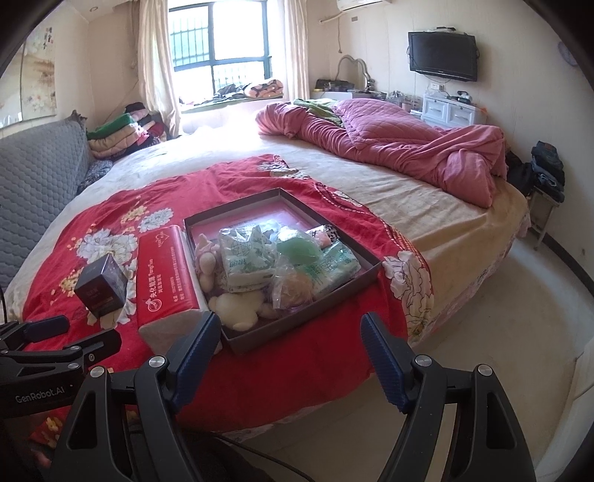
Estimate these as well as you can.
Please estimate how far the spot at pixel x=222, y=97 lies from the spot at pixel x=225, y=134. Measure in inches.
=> 80.1in
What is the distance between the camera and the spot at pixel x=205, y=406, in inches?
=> 8.0in
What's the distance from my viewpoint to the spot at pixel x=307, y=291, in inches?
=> 10.2in
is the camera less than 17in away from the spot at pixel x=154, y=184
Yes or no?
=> No
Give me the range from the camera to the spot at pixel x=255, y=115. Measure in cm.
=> 113.5cm
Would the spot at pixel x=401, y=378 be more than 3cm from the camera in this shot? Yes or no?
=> Yes
